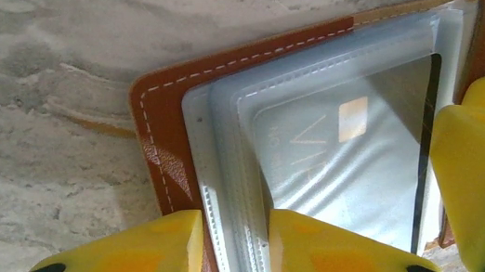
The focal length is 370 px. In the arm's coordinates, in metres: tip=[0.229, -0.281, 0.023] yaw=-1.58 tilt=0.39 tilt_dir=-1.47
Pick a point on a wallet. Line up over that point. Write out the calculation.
Wallet: at (240, 92)
Where the gripper would land: (234, 228)
Offset right in the picture ≈ 0.002 m
Offset up in the picture ≈ 0.038 m
Picture right, in the arm's axes = (cos(yaw), sin(yaw)) = (cos(-1.58), sin(-1.58)) = (-0.009, -1.000)
Picture up, in the arm's axes = (-sin(yaw), cos(yaw)) = (1.000, -0.009)
Move = offset right × picture right + offset up × picture up = 0.002 × (-0.009, -1.000) + 0.038 × (1.000, -0.009) = (0.038, -0.002) m
Target = tip + move = (0.229, -0.281) + (0.038, -0.002) = (0.267, -0.283) m
Distance to move = √(0.038² + (-0.002)²) = 0.038 m
Lined up before the move (within 0.02 m)? 0.038 ≥ 0.02, so no
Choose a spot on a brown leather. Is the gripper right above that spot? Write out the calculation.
Brown leather: at (157, 94)
Where the gripper would land: (234, 228)
Offset right in the picture ≈ -0.015 m
Offset up in the picture ≈ 0.038 m
Picture right, in the arm's axes = (cos(yaw), sin(yaw)) = (cos(-1.58), sin(-1.58)) = (-0.009, -1.000)
Picture up, in the arm's axes = (-sin(yaw), cos(yaw)) = (1.000, -0.009)
Move = offset right × picture right + offset up × picture up = -0.015 × (-0.009, -1.000) + 0.038 × (1.000, -0.009) = (0.038, 0.015) m
Target = tip + move = (0.229, -0.281) + (0.038, 0.015) = (0.267, -0.266) m
Distance to move = √(0.038² + 0.015²) = 0.041 m
Lined up (within 0.02 m)? 0.041 ≥ 0.02, so no
